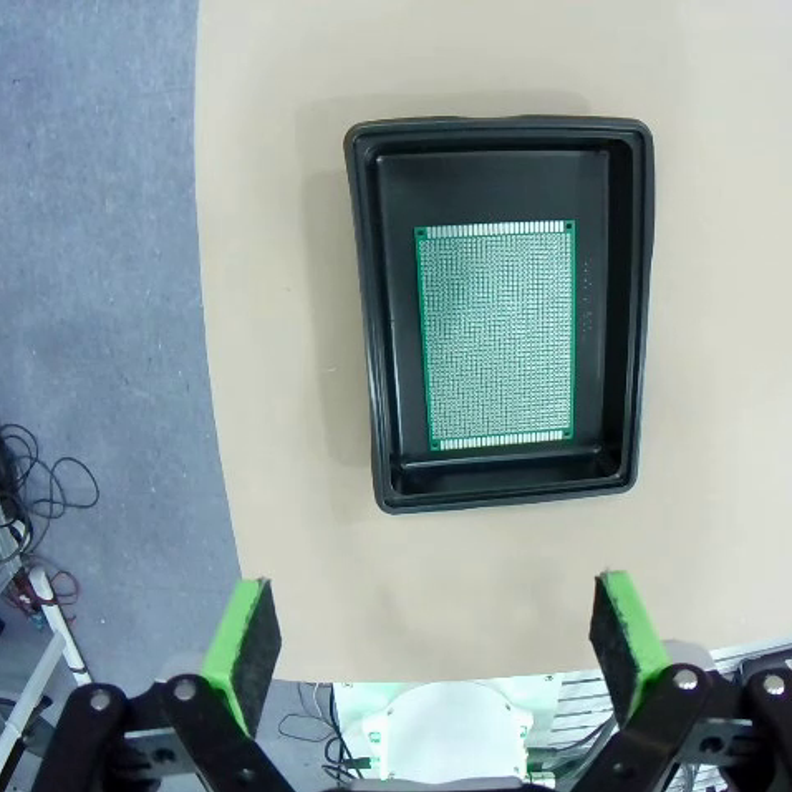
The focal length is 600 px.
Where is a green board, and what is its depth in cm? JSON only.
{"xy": [494, 280], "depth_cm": 29.0}
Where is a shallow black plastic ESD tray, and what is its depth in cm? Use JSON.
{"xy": [421, 173], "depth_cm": 26.7}
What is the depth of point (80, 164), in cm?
100.9
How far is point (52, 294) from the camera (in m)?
1.105
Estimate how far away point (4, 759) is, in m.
1.019
